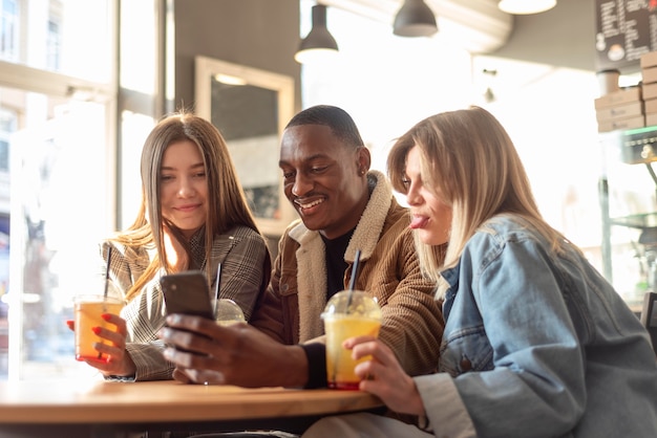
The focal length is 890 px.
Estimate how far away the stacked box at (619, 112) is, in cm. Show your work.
Opposite edges: (595, 112), (643, 106)
True span ≈ 23.2 cm
Span in pixels = √((643 − 595)² + (112 − 106)²) = 48 px
Distance from the camera = focal length × true span ÷ span in pixels = 890 × 23.2 ÷ 48 = 430.2 cm
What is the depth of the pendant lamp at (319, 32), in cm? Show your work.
Opposite edges: (324, 4), (303, 64)
True span ≈ 38.5 cm
Span in pixels = √((324 − 303)² + (64 − 4)²) = 64 px
Distance from the camera = focal length × true span ÷ span in pixels = 890 × 38.5 ÷ 64 = 535.4 cm
